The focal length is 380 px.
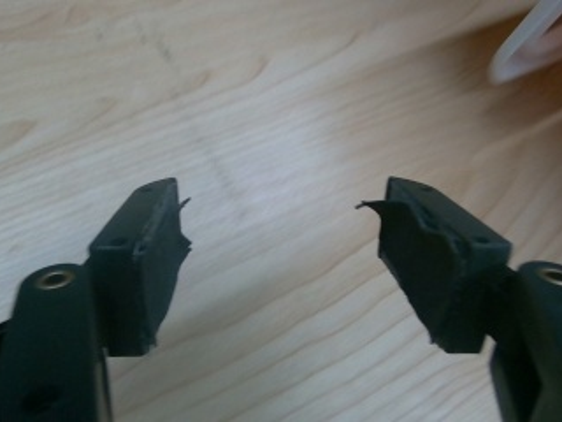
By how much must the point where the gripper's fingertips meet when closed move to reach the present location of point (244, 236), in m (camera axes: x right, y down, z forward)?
(-0.017, 0.008, 0.045)

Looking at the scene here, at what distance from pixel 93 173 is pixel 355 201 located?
115 millimetres

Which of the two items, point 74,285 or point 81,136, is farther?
point 81,136

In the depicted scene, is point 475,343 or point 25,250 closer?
point 475,343

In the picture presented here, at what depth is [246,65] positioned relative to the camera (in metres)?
0.198

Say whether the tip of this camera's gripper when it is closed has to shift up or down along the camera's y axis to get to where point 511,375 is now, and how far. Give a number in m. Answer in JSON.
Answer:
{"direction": "down", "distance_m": 0.027}

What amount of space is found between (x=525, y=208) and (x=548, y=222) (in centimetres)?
1.3

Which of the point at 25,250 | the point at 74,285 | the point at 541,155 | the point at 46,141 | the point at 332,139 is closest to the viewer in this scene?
the point at 74,285

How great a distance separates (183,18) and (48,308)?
186 millimetres

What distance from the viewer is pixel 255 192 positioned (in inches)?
6.58

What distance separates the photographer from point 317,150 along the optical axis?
18.5 centimetres

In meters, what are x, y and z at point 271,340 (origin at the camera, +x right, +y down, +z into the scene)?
(-0.004, 0.048, 0.142)

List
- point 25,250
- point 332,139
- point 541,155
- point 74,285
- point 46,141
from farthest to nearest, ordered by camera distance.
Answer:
point 541,155
point 332,139
point 46,141
point 25,250
point 74,285

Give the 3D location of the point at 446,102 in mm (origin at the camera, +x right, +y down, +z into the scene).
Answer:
(94, -62, 223)

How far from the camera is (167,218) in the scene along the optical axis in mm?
92

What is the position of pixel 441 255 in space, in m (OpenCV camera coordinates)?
(0.034, 0.009, 0.082)

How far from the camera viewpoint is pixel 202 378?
13.0 cm

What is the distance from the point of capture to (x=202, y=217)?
0.156m

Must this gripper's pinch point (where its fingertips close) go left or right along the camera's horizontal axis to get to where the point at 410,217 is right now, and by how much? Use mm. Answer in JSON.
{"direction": "right", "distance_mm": 29}

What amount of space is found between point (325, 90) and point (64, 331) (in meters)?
0.178

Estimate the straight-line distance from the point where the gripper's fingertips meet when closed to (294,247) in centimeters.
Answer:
5.0

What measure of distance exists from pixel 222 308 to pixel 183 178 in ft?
0.189

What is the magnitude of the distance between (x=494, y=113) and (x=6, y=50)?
25.9 centimetres

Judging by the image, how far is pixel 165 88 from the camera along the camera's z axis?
0.179m

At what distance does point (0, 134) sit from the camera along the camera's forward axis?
0.489 feet

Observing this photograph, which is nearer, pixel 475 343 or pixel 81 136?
pixel 475 343

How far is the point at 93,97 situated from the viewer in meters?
0.168
